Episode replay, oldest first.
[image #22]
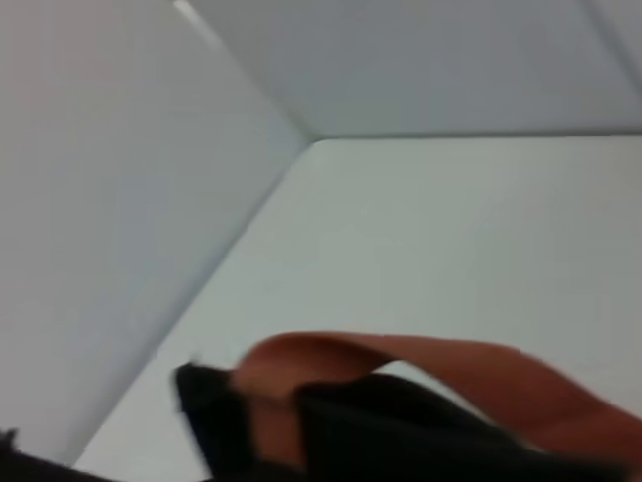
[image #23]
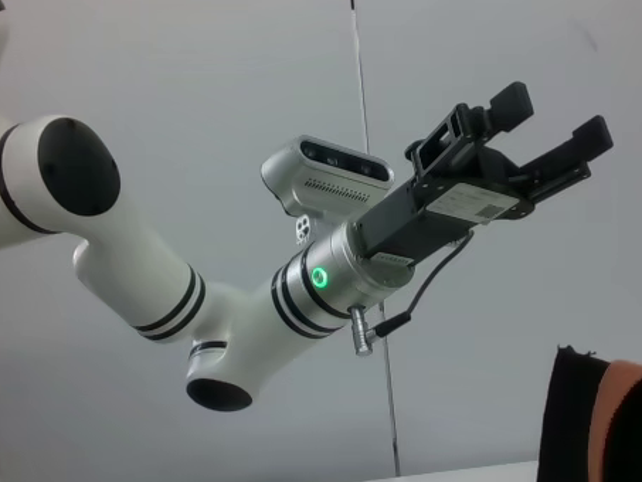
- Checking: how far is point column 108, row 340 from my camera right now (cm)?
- 86.7cm
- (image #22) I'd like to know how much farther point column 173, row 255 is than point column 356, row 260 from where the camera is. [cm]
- 13.7cm
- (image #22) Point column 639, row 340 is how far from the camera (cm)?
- 43.5cm
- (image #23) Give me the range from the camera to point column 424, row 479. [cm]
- 84.5cm
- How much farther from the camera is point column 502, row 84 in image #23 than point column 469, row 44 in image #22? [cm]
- 29.5cm
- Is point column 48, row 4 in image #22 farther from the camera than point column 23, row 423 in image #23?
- no
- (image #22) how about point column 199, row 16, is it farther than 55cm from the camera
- yes
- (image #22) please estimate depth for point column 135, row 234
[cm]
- 77.8cm
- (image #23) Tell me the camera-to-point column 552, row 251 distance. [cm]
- 88.3cm
